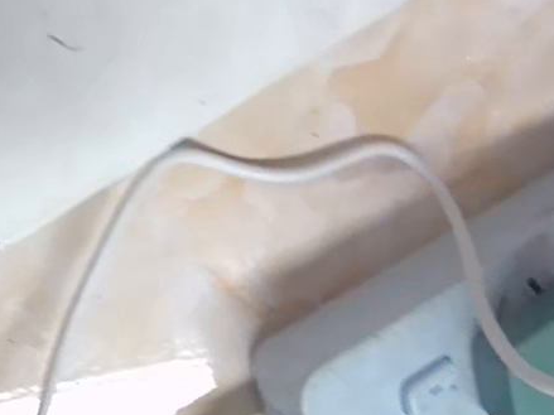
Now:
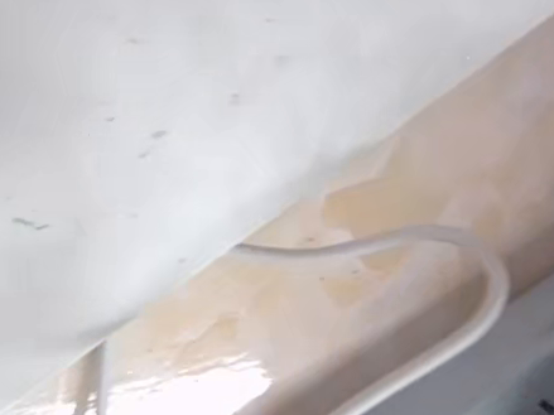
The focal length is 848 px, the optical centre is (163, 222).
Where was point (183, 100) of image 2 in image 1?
out of view
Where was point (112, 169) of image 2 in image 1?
[143, 1]
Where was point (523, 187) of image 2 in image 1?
[508, 87]
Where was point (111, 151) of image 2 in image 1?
out of view
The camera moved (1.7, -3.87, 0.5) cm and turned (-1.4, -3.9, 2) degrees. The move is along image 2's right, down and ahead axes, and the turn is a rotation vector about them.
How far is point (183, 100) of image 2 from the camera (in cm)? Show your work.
In image 1: out of view, so can't triangulate
Depth ≈ 17.9 cm
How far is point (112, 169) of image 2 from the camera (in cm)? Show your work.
In image 1: (143, 1)
Lens distortion: small, but non-square pixels can throw off triangulation
Depth ≈ 17.6 cm
